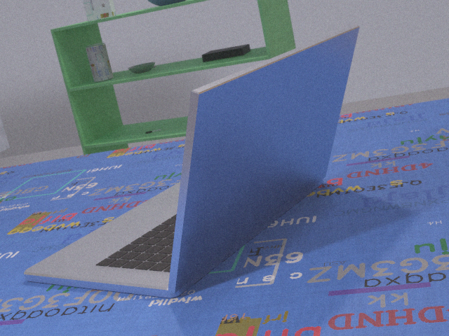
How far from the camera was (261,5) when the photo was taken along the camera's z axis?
1.97 m

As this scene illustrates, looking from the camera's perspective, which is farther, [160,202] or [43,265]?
[160,202]

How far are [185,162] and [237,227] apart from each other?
151 mm

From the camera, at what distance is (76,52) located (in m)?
2.34

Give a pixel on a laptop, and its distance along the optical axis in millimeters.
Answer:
(226, 176), 642 millimeters

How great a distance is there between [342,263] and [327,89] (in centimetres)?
22.6

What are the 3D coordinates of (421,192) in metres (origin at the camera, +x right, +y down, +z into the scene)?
(0.224, 0.028, 0.781)

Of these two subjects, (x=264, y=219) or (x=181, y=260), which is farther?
(x=264, y=219)

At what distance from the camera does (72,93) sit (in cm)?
230.0

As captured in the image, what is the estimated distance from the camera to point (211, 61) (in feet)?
7.16

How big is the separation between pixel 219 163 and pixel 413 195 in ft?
0.89

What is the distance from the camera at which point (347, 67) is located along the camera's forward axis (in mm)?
812

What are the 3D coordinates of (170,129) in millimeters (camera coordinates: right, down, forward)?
(-181, -127, 2297)

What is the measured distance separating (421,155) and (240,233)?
0.33m

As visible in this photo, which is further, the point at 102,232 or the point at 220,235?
the point at 102,232

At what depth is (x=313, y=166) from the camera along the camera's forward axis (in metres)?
0.83

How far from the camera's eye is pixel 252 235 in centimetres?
74.9

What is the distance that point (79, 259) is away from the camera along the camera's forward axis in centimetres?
76.6
